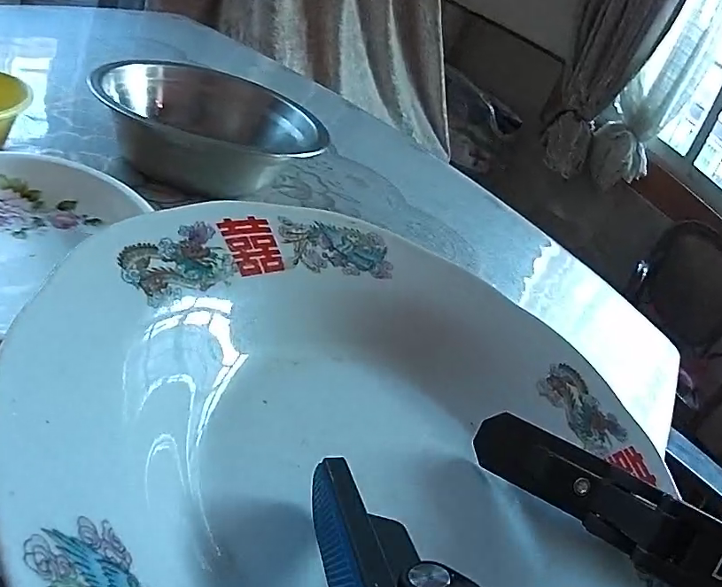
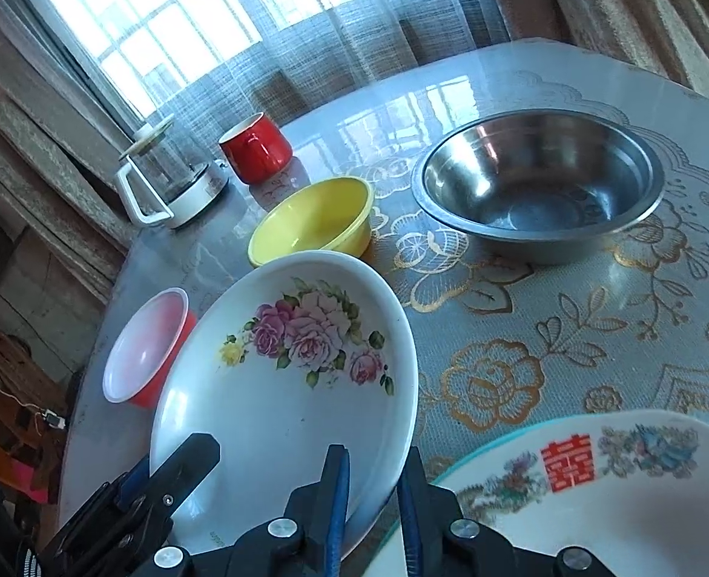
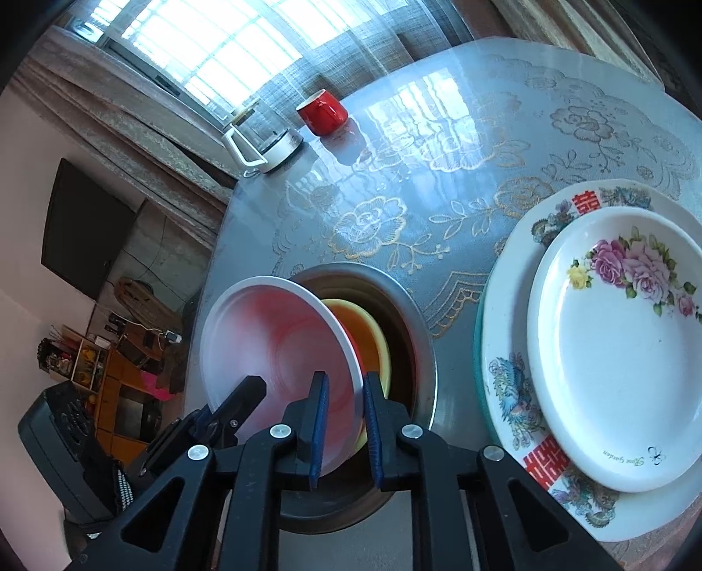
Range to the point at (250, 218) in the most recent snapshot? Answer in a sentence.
I'd say 0.50 m.
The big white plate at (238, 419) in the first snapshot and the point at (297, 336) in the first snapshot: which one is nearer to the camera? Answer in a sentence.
The big white plate at (238, 419) in the first snapshot is nearer the lens.
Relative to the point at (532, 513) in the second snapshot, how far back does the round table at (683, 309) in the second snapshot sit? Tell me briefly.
Around 0.05 m, I think.
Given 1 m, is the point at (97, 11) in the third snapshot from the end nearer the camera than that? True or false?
true
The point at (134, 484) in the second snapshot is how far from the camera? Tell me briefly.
About 0.15 m from the camera.
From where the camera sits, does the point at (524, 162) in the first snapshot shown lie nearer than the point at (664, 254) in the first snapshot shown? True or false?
false
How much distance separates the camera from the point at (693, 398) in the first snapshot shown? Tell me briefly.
Roughly 1.71 m.
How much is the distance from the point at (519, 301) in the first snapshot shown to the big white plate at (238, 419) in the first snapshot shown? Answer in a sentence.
The distance is about 0.35 m.
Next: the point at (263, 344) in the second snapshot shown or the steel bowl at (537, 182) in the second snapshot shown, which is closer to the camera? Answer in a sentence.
The point at (263, 344) in the second snapshot shown is closer.
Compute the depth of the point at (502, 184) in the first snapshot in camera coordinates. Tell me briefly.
2.33 m from the camera.
